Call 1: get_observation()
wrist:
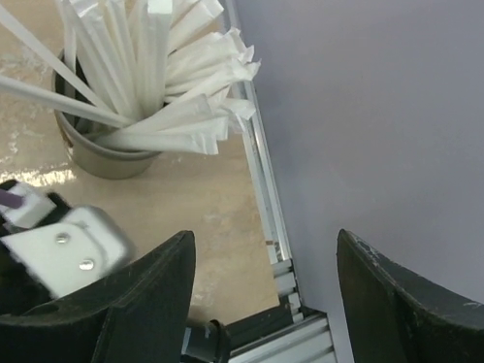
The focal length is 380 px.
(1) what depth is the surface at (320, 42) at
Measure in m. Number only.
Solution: 0.423
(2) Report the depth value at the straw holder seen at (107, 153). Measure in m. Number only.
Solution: 0.300
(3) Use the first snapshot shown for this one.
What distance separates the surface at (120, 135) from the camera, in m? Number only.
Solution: 0.320
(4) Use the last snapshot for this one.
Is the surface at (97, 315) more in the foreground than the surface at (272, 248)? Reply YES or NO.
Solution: YES
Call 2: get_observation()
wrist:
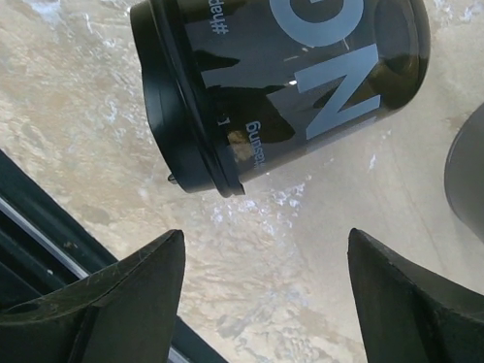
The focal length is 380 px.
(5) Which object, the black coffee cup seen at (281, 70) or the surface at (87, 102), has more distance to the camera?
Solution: surface at (87, 102)
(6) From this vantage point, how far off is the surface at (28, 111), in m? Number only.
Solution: 0.219
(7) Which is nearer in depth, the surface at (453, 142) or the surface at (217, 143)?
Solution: surface at (217, 143)
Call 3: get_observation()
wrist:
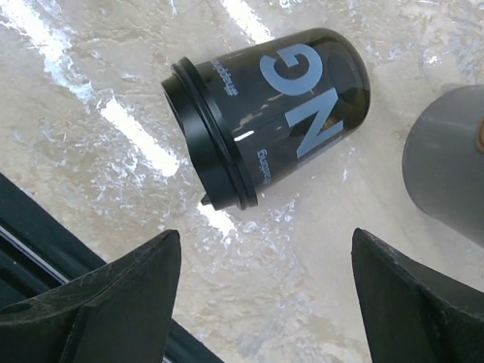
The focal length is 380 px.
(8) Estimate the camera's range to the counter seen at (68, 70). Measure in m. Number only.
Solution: 0.252
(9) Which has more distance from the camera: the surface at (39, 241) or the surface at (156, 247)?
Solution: surface at (39, 241)
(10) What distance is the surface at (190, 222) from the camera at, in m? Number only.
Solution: 0.281
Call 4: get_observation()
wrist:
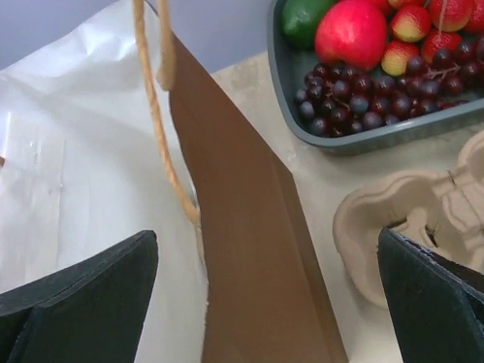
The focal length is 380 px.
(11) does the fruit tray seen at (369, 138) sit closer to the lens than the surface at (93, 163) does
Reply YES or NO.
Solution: NO
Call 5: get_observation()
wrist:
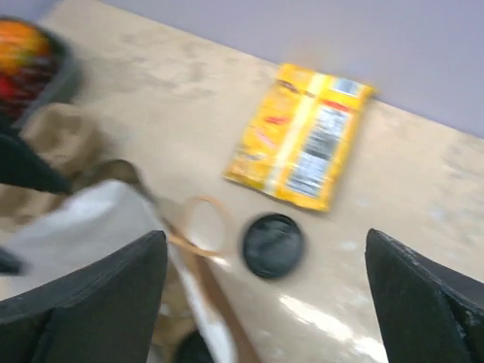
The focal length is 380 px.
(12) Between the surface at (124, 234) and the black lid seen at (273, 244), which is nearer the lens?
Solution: surface at (124, 234)
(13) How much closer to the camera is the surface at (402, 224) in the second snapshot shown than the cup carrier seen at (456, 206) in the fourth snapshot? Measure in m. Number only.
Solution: 0.048
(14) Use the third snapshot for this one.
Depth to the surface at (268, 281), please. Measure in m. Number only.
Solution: 0.296
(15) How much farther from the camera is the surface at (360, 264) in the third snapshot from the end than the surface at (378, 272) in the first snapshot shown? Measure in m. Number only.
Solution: 0.036
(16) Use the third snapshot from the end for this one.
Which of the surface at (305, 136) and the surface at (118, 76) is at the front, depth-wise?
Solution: surface at (305, 136)
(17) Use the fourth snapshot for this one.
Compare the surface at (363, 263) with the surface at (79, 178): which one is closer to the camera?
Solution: surface at (79, 178)
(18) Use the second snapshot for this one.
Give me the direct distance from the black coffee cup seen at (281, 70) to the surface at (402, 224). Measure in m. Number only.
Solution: 0.157
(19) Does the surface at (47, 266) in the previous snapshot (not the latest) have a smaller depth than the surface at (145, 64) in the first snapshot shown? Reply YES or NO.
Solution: YES
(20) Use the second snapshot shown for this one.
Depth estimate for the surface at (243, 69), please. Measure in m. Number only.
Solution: 0.125
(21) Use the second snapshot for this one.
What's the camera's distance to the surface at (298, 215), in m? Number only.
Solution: 0.239
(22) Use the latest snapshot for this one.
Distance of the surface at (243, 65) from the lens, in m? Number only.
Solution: 0.709
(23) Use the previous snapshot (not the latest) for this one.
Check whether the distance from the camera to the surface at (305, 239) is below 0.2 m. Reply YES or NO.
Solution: NO
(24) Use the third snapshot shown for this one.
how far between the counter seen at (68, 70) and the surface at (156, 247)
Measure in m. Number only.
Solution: 0.179
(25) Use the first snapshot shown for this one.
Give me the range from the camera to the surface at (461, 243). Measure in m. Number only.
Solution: 0.309
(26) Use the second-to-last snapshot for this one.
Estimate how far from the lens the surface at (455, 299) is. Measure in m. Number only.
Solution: 0.082
